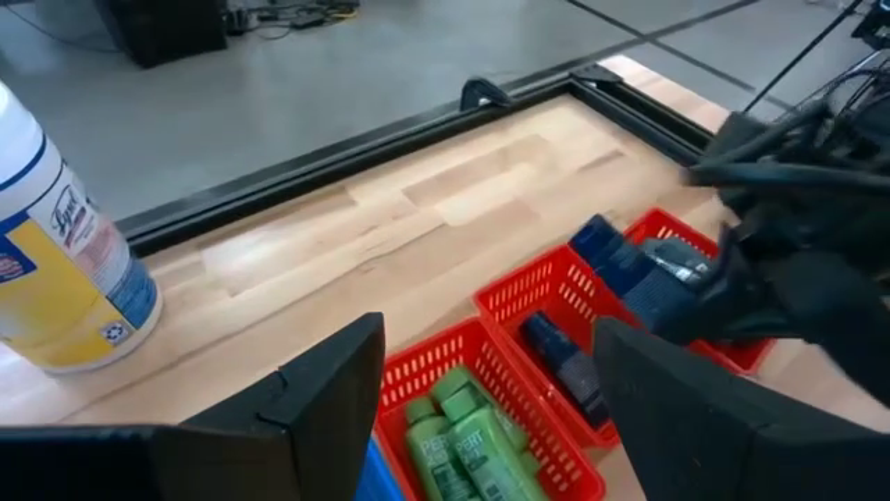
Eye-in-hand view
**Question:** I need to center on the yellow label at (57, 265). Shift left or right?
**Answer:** left

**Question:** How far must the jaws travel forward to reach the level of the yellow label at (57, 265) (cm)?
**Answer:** roughly 18.4 centimeters

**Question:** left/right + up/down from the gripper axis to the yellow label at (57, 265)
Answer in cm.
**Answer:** left 27.6 centimeters, down 5.4 centimeters

